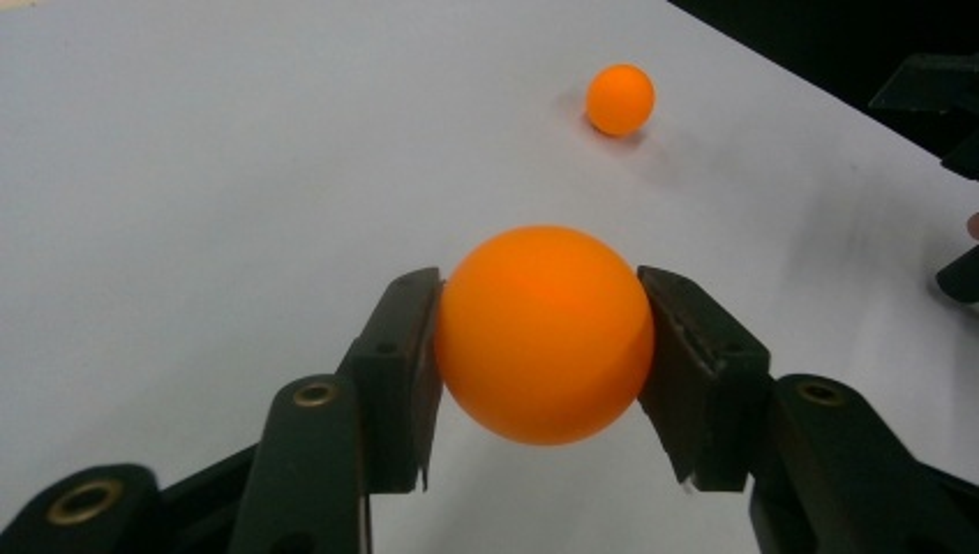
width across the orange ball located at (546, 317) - 34 millimetres
